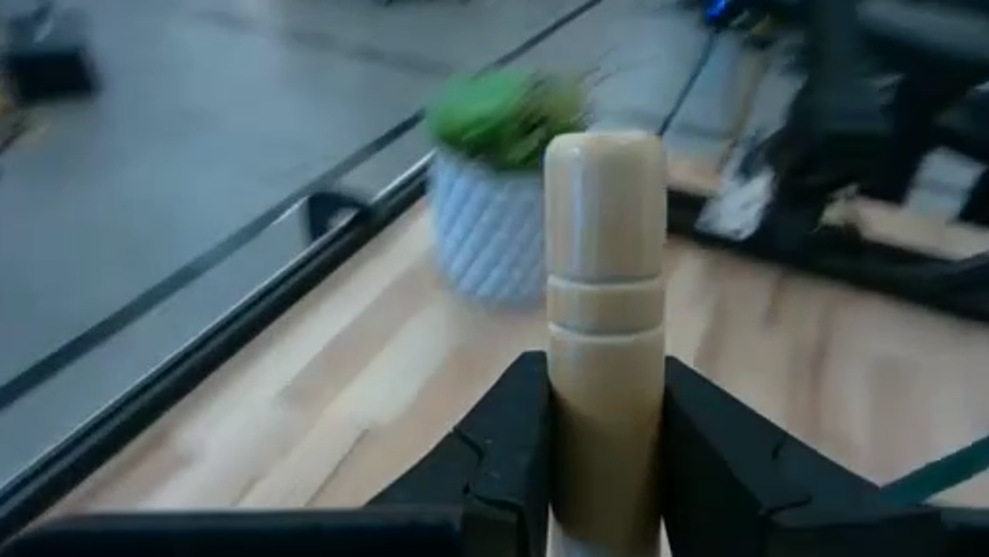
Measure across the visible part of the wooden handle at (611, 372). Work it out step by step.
Real size ~ 1.6 cm
Endpoints: (549, 372), (663, 372)
Apparent size = 663 - 549 = 114 px
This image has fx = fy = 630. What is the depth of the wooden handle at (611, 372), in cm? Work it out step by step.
Distance = focal length * real size / apparent size = 630 * 1.6 / 114 = 8.8 cm
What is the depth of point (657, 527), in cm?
9.3
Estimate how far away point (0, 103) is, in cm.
243.5
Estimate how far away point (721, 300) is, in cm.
55.7
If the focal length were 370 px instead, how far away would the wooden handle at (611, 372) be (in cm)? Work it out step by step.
Distance = focal length * real size / apparent size = 370 * 1.6 / 114 = 5.2 cm
